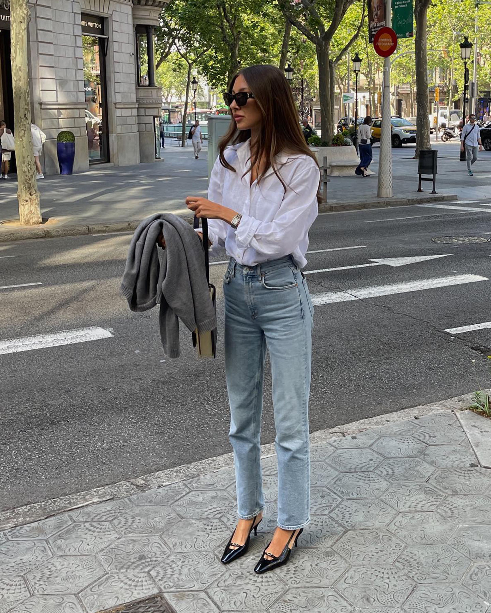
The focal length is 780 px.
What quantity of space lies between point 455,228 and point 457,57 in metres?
71.2

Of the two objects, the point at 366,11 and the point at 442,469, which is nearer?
the point at 442,469

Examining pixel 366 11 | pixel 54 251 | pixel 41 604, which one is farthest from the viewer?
pixel 366 11

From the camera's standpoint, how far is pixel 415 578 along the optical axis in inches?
118

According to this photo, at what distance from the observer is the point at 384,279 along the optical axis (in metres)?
9.37

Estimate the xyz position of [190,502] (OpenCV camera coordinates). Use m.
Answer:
(-0.26, 0.92, 3.67)

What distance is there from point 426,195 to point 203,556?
1669cm

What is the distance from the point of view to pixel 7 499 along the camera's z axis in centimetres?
403

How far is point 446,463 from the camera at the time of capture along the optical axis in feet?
13.2

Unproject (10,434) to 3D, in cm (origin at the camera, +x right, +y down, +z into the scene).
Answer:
(-147, 80, 487)

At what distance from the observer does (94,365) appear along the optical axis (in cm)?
623

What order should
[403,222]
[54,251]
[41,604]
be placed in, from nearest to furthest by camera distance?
[41,604] < [54,251] < [403,222]

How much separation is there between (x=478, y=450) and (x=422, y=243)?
821 centimetres

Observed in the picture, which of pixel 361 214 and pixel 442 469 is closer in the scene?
pixel 442 469

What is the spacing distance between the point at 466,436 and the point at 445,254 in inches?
274

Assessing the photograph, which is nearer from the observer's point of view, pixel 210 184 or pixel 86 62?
pixel 210 184

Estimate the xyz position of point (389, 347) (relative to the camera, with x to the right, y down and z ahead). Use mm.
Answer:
(1226, 350, 6637)

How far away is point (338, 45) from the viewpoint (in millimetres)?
62375

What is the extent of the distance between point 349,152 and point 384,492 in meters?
24.2

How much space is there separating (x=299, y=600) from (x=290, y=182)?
5.17 feet

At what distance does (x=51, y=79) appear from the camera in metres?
25.7

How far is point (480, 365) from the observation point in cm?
617

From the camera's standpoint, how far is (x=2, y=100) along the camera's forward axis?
25641 mm
